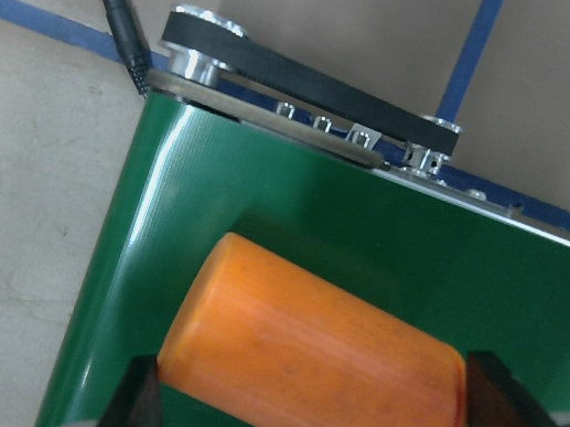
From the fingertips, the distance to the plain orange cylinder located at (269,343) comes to 30 millimeters.
